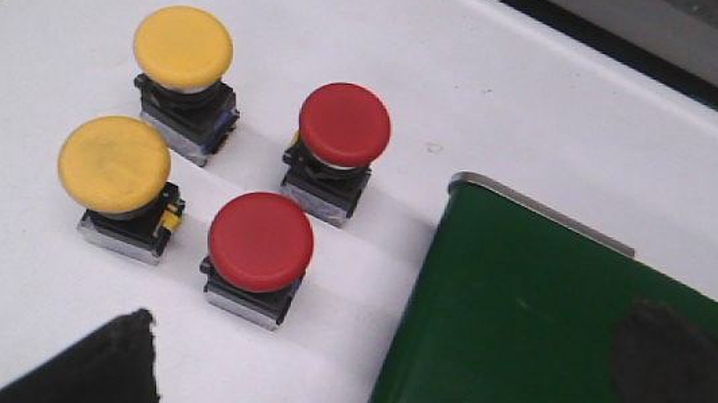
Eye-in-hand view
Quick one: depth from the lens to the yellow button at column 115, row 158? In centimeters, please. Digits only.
24.0
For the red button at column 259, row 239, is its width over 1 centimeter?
Yes
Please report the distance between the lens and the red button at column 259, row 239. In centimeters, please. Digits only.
23.9
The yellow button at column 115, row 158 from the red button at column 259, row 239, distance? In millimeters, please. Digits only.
60
